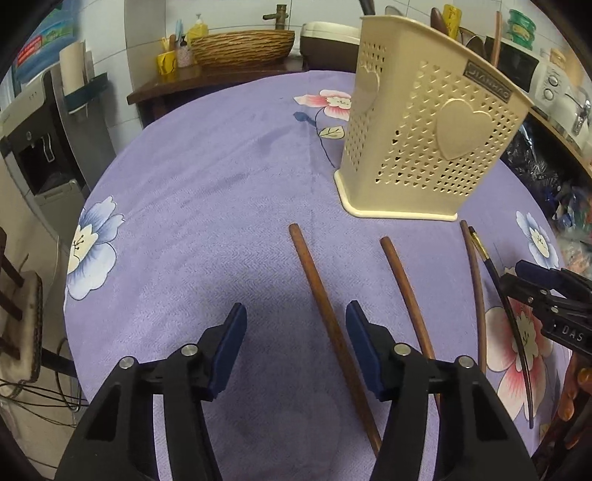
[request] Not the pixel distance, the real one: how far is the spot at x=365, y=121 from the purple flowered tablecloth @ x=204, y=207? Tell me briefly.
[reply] Somewhere around 13.9 cm.
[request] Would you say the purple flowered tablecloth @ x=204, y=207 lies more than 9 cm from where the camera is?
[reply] yep
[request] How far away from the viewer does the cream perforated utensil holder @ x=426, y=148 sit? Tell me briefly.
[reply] 12.8 cm.
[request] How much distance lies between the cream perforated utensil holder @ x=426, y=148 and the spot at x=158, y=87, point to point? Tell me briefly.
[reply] 78.1 cm or so.
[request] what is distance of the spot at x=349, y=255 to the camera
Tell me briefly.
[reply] Its depth is about 15.9 cm.
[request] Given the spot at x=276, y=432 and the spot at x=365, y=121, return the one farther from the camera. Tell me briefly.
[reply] the spot at x=365, y=121
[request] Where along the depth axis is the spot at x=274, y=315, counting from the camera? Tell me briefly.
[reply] It's roughly 13.1 cm from the lens.
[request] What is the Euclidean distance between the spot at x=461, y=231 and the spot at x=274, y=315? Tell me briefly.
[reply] I get 20.0 cm.
